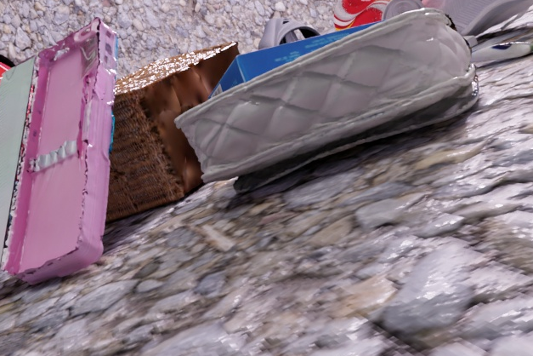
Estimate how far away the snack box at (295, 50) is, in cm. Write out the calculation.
Edge pixels: (210, 95), (373, 23)
Real size ≈ 15.2 cm
Apparent size = sqrt((373 - 210)^2 + (95 - 23)^2) = 178 px
Focal length ≈ 780 px
Distance = focal length * real size / apparent size = 780 * 15.2 / 178 = 66.6 cm
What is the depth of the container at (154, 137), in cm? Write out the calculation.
Edge pixels: (237, 43), (109, 221)
Real size ≈ 21.2 cm
Apparent size = sqrt((237 - 109)^2 + (221 - 43)^2) = 219 px
Distance = focal length * real size / apparent size = 780 * 21.2 / 219 = 75.5 cm
